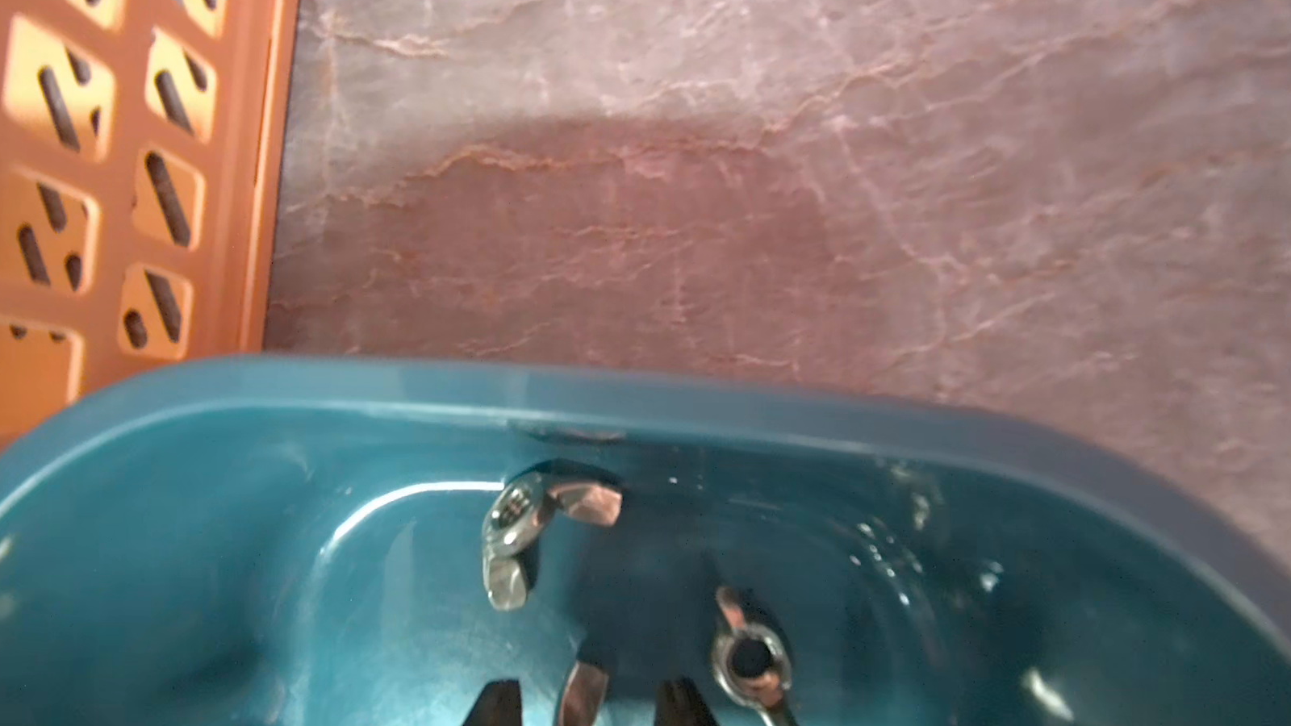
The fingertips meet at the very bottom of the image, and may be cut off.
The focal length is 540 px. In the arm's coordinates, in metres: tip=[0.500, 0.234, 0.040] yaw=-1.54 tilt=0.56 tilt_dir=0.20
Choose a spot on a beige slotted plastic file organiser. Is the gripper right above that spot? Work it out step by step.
Beige slotted plastic file organiser: at (54, 76)
Going straight down, the gripper lands at: (593, 675)
Gap right in the picture ≈ -0.078 m
Gap up in the picture ≈ 0.095 m
Picture right, in the arm's axes = (cos(yaw), sin(yaw)) = (cos(-1.54), sin(-1.54)) = (0.031, -1.000)
Picture up, in the arm's axes = (-sin(yaw), cos(yaw)) = (1.000, 0.031)
Move = gap right · picture right + gap up · picture up = -0.078 · (0.031, -1.000) + 0.095 · (1.000, 0.031) = (0.093, 0.081) m
Target = tip + move = (0.500, 0.234) + (0.093, 0.081) = (0.593, 0.315) m
Distance to move = √(0.093² + 0.081²) = 0.123 m
Lined up (within 0.02 m)? 0.123 ≥ 0.02, so no
